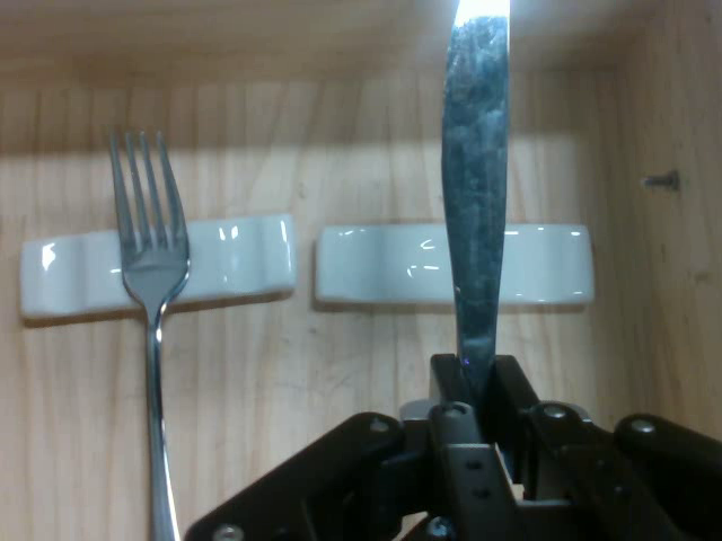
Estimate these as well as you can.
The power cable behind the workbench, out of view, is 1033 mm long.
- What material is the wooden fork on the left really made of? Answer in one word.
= Metal
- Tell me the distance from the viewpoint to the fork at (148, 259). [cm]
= 27.3
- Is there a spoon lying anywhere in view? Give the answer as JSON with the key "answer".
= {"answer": "no"}
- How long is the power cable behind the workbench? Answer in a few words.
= 1033 mm long
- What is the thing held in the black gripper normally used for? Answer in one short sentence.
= It is a knife, normally used for cutting or spreading food.
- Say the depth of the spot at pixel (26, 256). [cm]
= 27.7
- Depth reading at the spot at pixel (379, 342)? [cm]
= 27.8
